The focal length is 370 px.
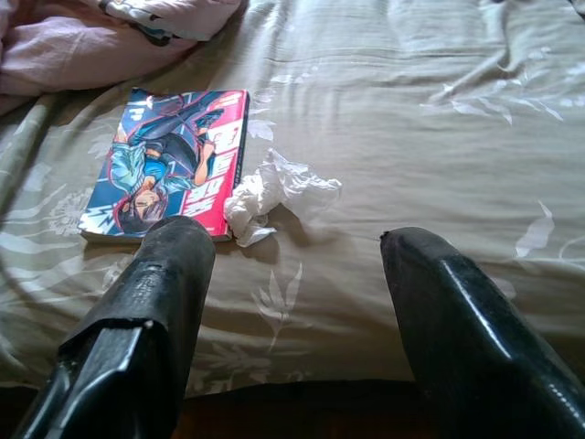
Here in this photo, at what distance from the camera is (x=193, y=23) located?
461 millimetres

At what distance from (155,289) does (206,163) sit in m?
0.353

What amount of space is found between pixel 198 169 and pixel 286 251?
0.134m

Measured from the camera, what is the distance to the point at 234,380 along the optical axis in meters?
0.386

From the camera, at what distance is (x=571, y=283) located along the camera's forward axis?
1.083ft

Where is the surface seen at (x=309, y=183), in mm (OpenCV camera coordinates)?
(17, -33, 340)

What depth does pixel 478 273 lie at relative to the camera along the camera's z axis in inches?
2.72

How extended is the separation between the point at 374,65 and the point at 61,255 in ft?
1.431

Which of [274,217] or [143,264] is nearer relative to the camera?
[143,264]

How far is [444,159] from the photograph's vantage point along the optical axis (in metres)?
0.401

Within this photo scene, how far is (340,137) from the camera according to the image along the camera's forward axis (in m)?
0.423

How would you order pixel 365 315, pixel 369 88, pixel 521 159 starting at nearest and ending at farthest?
pixel 365 315 < pixel 521 159 < pixel 369 88

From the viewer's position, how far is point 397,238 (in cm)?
9.6

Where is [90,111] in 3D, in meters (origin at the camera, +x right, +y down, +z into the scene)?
(-0.252, -0.137, 0.459)

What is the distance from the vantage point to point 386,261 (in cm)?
10.4

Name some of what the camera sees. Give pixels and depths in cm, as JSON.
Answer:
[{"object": "crumpled white tissue", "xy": [266, 194], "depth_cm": 35.8}]

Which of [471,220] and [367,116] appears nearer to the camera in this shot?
[471,220]

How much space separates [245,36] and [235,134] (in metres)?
0.195
